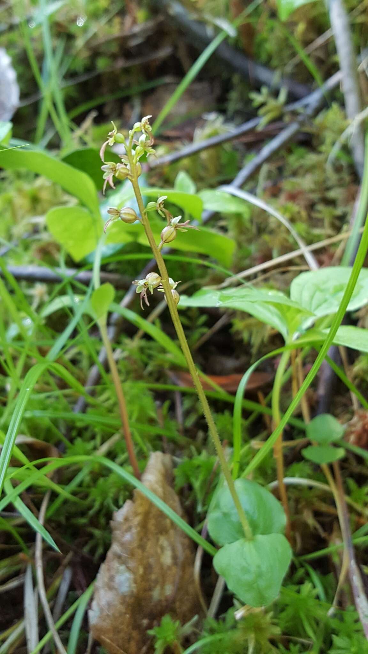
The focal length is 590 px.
Tell me the distance from the viewpoint to the oval leaf at column 253, row 305. [meters] That's 0.173 m.
Camera-wise, the broad green leaf at column 180, row 242 or the dead twig at column 244, row 127, which is closer? The broad green leaf, it seems.
Depth to the slender green stem at column 185, row 348, please. [meters] Somewhere near 0.136 m.
If you measured from the camera, would the surface at column 366, row 63 or the surface at column 264, row 512 be closer? The surface at column 264, row 512, by the look of it.
Tell me the distance from the camera to the fallen branch at column 207, row 216. [meters] Roughly 0.254 m.
Is the surface at column 265, row 188 in excess of 0.19 m from the lens? Yes or no? yes
What's the distance to the surface at column 257, row 19 from the camera position in meters? 0.306 m or so.
